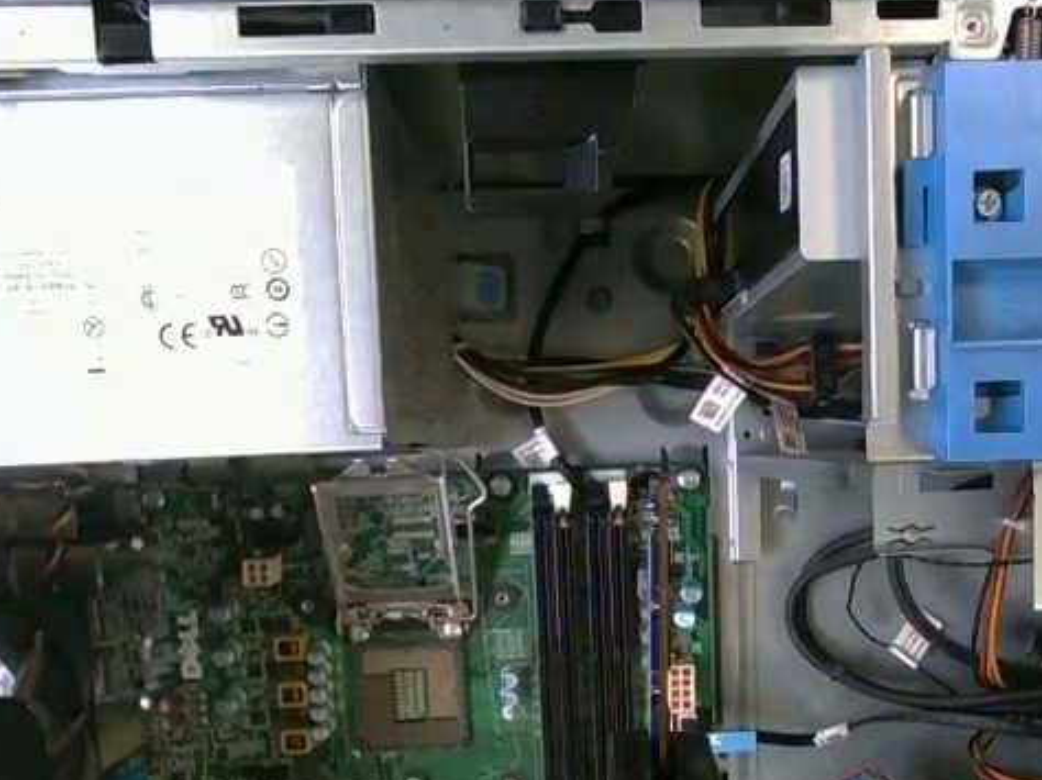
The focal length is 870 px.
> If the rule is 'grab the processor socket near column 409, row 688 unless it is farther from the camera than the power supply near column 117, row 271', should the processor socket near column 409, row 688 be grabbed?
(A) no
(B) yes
A
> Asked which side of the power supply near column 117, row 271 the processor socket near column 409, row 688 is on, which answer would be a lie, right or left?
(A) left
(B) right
A
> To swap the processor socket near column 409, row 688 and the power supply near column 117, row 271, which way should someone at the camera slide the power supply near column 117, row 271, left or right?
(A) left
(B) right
B
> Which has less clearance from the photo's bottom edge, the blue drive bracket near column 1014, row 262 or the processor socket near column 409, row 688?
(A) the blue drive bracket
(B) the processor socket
B
